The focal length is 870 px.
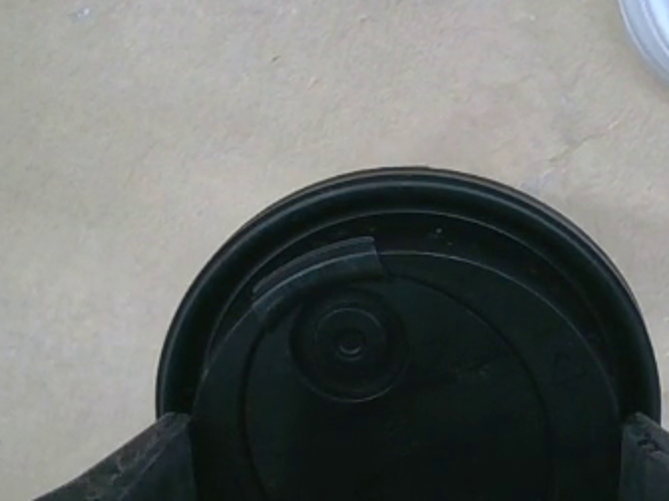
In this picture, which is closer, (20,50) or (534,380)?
(534,380)

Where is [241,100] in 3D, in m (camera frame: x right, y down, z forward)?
(-0.028, -0.047, 0.286)

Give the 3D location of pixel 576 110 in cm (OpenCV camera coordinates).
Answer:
(7.7, -4.4, 27.2)

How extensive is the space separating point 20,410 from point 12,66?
11.7 cm

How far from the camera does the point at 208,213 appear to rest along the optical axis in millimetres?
293

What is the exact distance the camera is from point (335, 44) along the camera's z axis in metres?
0.28

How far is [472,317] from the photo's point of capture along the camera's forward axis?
13.3 cm

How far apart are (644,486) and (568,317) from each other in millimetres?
28

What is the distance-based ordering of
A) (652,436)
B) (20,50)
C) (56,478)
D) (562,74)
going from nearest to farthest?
(652,436)
(562,74)
(20,50)
(56,478)

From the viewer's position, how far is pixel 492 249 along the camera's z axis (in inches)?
5.36

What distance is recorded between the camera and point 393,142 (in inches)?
11.06

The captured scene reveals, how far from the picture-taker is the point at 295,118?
0.28 meters

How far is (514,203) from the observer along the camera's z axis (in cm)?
14.1

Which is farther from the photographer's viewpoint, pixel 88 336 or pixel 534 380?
pixel 88 336

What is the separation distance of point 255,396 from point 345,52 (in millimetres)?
164

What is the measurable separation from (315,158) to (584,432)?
6.64 inches

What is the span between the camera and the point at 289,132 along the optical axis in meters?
0.28

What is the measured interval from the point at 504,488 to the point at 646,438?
0.083ft

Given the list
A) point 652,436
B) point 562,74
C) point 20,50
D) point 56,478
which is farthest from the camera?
point 56,478

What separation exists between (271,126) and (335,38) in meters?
0.03

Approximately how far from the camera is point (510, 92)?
0.27 m

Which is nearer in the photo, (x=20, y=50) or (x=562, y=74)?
(x=562, y=74)

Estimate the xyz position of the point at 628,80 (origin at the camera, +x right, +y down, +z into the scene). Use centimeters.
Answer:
(9.2, -5.3, 26.8)
